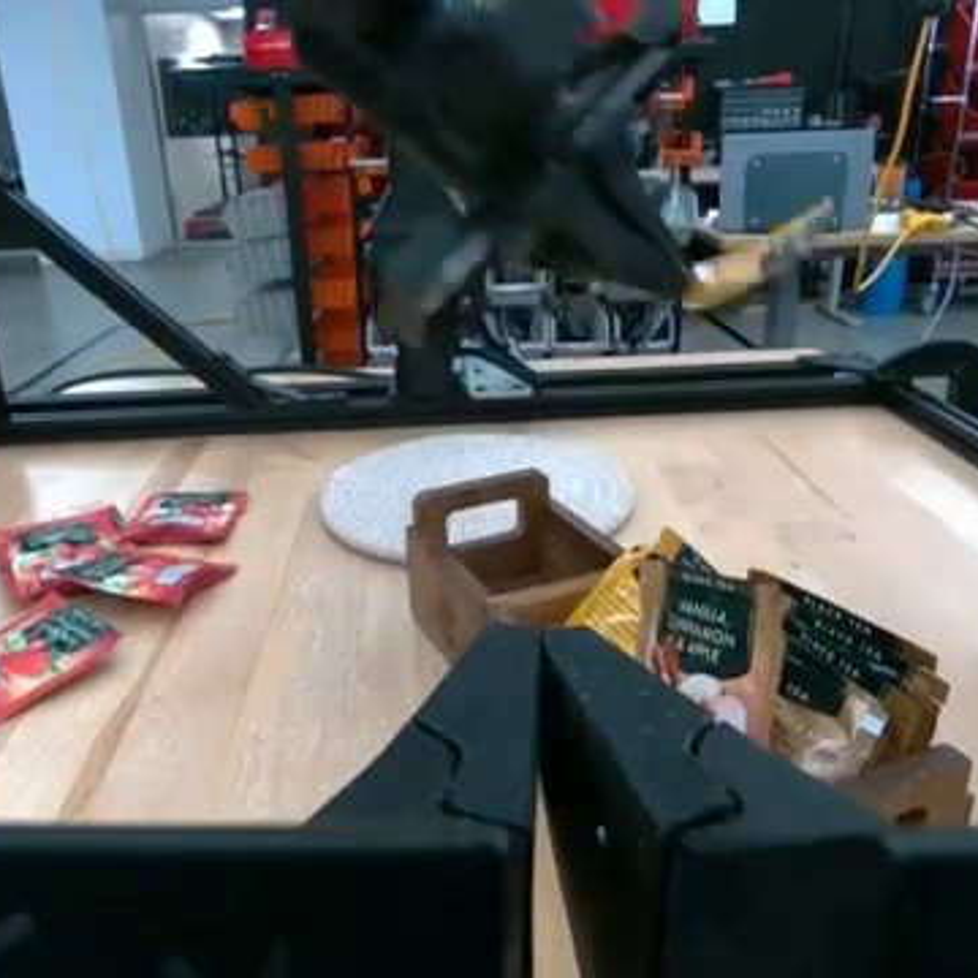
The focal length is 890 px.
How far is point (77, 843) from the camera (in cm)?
3.6
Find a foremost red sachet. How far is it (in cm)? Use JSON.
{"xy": [52, 642], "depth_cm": 41.0}
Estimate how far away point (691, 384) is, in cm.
73.9
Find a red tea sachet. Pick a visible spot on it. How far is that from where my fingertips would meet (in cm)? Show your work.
Where the fingertips would meet: pixel (535, 644), depth ~ 10.9 cm
Red tea sachet: pixel (180, 517), depth ~ 54.9 cm
Forward = object depth - fingertip depth = 54.9 - 10.9 = 44.0 cm
Right of the fingertips ~ -17.7 cm
Down from the fingertips ~ -0.4 cm
Straight-line distance = sqrt(forward**2 + right**2 + down**2) = sqrt(44.0**2 + (-17.7)**2 + (-0.4)**2) = 47.4 cm
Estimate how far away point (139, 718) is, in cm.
37.2
